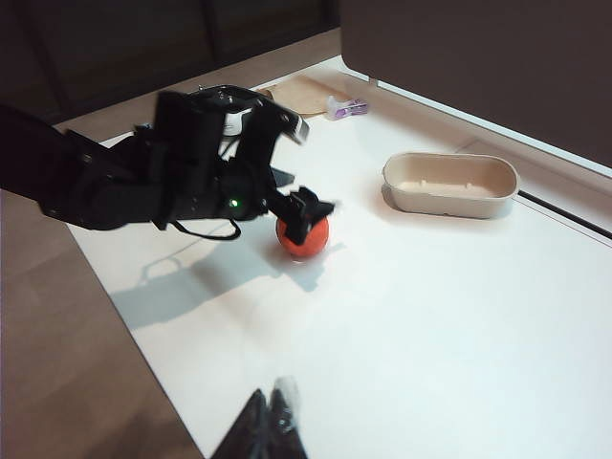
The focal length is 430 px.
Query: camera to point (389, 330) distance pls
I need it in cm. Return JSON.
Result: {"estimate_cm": 50.1}
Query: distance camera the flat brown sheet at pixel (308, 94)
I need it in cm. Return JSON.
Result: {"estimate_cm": 99.7}
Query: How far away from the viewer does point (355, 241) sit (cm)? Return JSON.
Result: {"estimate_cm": 61.8}
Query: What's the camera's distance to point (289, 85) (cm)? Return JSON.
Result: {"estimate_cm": 104.1}
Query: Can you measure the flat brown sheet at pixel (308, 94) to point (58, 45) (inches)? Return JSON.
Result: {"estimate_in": 78.9}
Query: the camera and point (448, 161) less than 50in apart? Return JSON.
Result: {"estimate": true}
